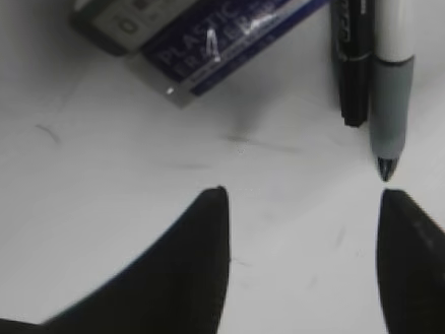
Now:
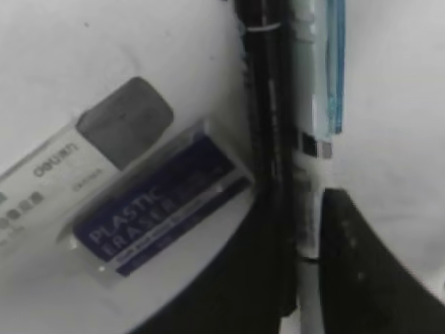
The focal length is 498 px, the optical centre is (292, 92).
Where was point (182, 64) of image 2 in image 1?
out of view
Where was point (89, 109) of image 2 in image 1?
out of view
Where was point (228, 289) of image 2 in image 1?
on the gripper
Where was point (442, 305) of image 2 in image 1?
on the gripper
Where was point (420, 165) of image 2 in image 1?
out of view
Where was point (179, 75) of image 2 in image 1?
out of view
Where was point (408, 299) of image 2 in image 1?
on the gripper
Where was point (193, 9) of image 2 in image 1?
out of view
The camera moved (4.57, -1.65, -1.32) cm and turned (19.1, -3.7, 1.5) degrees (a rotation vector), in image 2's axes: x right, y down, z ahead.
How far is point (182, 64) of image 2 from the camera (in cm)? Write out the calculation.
In image 1: out of view, so can't triangulate
Depth: about 12.6 cm
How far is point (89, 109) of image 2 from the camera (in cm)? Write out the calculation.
In image 1: out of view, so can't triangulate
Depth: about 12.4 cm
